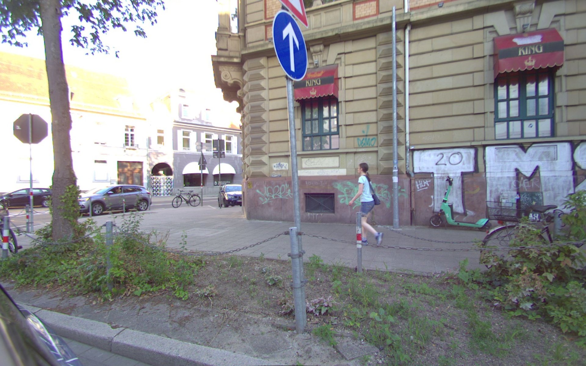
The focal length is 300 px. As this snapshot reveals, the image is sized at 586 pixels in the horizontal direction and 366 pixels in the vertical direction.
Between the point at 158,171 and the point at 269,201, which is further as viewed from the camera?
the point at 158,171

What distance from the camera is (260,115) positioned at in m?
9.14

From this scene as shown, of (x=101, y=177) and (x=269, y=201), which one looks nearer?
(x=269, y=201)

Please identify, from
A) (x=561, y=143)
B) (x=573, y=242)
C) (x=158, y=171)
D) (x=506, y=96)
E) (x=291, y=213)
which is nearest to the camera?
(x=573, y=242)

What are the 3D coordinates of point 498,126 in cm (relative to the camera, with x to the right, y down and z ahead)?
(486, -126, 705)

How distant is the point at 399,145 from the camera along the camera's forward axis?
7597 millimetres

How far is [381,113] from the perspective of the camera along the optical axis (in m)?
7.86

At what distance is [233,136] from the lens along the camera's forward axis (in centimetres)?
4034

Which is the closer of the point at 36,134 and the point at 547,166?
the point at 547,166

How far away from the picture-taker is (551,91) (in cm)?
670

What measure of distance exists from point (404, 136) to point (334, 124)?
193 centimetres

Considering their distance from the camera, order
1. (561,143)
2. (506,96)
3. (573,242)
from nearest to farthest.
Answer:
1. (573,242)
2. (561,143)
3. (506,96)

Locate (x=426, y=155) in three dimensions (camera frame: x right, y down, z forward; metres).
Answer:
(3.45, -0.65, 7.59)

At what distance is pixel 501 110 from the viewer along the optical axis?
7.08 meters

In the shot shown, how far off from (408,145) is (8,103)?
31509 mm

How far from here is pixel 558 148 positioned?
21.5 ft

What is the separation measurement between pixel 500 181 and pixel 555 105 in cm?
192

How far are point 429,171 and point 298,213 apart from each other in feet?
11.8

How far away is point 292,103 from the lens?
2.73 m

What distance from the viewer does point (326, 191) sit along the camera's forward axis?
27.5ft

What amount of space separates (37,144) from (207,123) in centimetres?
2925

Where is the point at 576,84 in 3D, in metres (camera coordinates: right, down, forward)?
(6.10, -2.00, 6.46)

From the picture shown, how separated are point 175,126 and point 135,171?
21.6 ft
